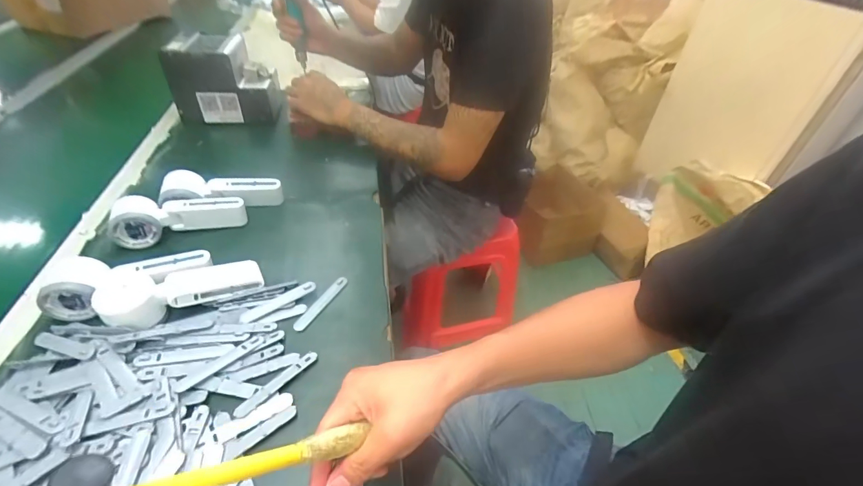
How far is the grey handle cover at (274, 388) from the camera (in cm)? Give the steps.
Opposite edges: (234, 417), (315, 353)
True span ≈ 10.9 cm
Span in the image = √((315 - 234)² + (417 - 353)²) = 103 px
Focal length ≈ 400 px
Depth = focal length × true span / span in the image = 400 × 10.9 / 103 = 42.3 cm
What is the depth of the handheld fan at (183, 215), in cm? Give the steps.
Opposite edges: (107, 222), (247, 222)
True span ≈ 20.1 cm
Span in the image = 247 - 107 = 140 px
Depth = focal length × true span / span in the image = 400 × 20.1 / 140 = 57.4 cm
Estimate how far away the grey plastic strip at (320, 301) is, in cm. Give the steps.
Opposite edges: (345, 277), (295, 331)
True span ≈ 9.4 cm
Span in the image = √((345 - 295)² + (331 - 277)²) = 74 px
Depth = focal length × true span / span in the image = 400 × 9.4 / 74 = 50.8 cm
